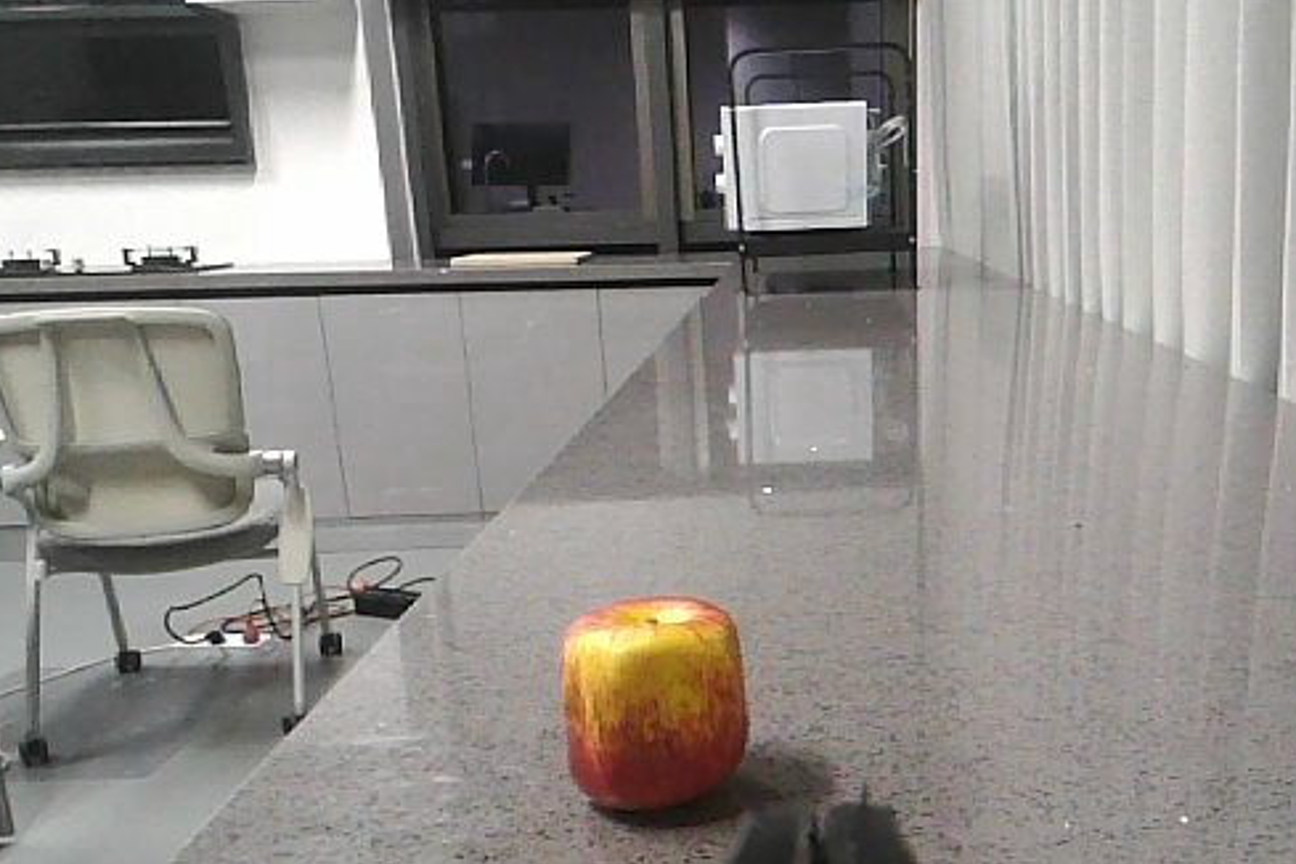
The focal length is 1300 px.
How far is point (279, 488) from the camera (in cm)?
271.9
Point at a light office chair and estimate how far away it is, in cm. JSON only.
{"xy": [133, 430], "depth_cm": 251.1}
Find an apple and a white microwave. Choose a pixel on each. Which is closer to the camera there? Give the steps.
Apple: pixel (655, 703), depth: about 43.1 cm
White microwave: pixel (799, 162), depth: about 274.9 cm
Depths: 43.1 < 274.9
Answer: apple
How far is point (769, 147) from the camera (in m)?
2.736
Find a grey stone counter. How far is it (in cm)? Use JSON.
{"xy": [1225, 777], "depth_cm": 46.6}
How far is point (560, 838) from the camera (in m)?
0.437
